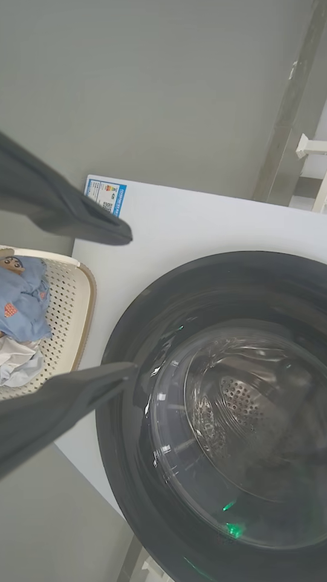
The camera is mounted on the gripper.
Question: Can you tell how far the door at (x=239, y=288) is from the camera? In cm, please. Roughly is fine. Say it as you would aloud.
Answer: Thirty-seven centimetres

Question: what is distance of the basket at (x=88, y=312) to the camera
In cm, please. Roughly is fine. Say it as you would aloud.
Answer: Fifty-six centimetres

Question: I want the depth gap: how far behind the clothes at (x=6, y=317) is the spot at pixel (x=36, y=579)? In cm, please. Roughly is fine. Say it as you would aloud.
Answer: Forty-three centimetres

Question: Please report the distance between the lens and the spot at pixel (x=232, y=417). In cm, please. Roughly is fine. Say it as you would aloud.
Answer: Forty-four centimetres

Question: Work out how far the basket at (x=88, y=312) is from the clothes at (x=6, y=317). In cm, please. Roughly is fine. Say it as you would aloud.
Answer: Fourteen centimetres

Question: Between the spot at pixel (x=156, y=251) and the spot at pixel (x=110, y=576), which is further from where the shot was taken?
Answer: The spot at pixel (x=110, y=576)

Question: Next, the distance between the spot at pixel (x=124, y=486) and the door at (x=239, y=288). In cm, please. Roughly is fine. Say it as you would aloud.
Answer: Thirty-six centimetres

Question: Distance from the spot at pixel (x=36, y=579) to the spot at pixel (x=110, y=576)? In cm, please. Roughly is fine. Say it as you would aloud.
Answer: Sixty-one centimetres

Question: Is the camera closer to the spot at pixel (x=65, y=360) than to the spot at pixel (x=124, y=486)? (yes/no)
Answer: No

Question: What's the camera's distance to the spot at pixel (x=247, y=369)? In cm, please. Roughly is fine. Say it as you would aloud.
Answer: Forty-three centimetres

